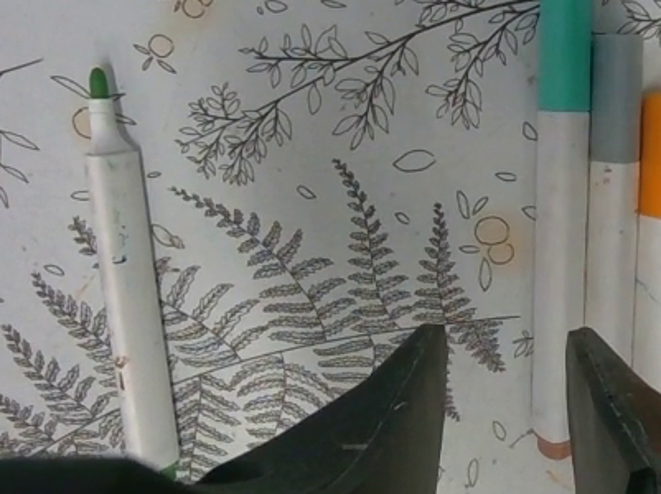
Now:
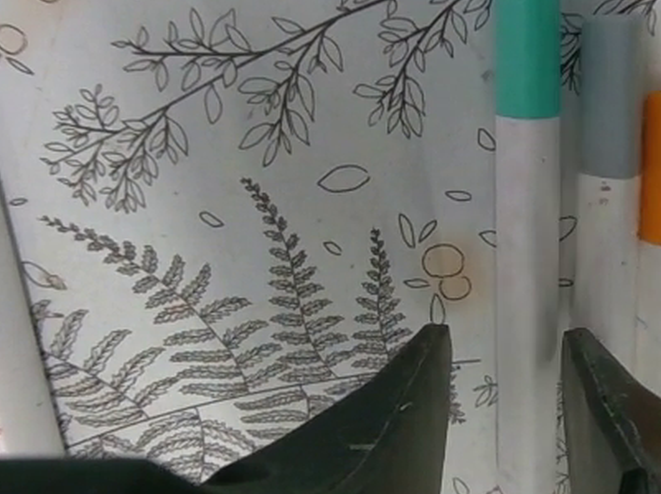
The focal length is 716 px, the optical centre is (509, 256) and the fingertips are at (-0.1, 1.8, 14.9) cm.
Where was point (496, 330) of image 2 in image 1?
[533, 290]
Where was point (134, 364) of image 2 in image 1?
[233, 313]
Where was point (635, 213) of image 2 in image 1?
[635, 191]
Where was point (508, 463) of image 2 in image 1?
[541, 403]
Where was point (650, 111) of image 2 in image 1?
[646, 108]
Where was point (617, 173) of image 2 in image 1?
[620, 159]
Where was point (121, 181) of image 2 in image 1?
[236, 160]
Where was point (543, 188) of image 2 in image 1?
[574, 171]
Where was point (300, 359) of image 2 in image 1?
[370, 312]
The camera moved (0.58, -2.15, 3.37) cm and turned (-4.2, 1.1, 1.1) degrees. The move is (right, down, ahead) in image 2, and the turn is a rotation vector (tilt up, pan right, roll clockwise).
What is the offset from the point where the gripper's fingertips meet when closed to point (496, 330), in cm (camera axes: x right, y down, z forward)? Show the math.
Match in image 1: (533, 290)
Lens distortion: small
Without the rotation = (533, 290) rotated by (4.2, -1.1, -1.1) degrees = (519, 237)
Parallax in y = 237 − 330 = -93 px
Pixels from centre = 237 − 256 = -19 px
Depth = (focal length × move down − pixels from centre × move ahead) / parallax = (716 × (-2.15) − (-19) × 3.37) / (-93) = (-1539.4 − (-64.03)) / (-93) = -1475.37 / (-93) = 15.9 cm
Right of the camera = (x − centre x) × depth / focal length = (496 − 509) × 15.9 / 716 = -0.3 cm
Down from the camera = (y − centre y) × depth / focal length = (330 − 256) × 15.9 / 716 = 1.6 cm
Offset = (right, down, depth) − fingertips = (-0.3, 1.6, 15.9) − (-0.1, 1.8, 14.9) = (-0.2, -0.2, 1.0) cm
Between the fingers? maybe
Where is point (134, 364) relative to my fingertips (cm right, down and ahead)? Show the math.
Match in image 1: (233, 313)
Lens distortion: small
Without the rotation = (233, 313) rotated by (4.2, -1.1, -1.1) degrees = (219, 266)
Parallax in y = 266 − 364 = -98 px
Pixels from centre = 266 − 256 = 10 px
Depth = (focal length × move down − pixels from centre × move ahead) / parallax = (716 × (-2.15) − 10 × 3.37) / (-98) = (-1539.4 − 33.7) / (-98) = -1573.1 / (-98) = 16.1 cm
Right of the camera = (x − centre x) × depth / focal length = (134 − 509) × 16.1 / 716 = -8.4 cm
Down from the camera = (y − centre y) × depth / focal length = (364 − 256) × 16.1 / 716 = 2.4 cm
Offset = (right, down, depth) − fingertips = (-8.4, 2.4, 16.1) − (-0.1, 1.8, 14.9) = (-8.3, 0.6, 1.2) cm
Between the fingers? no
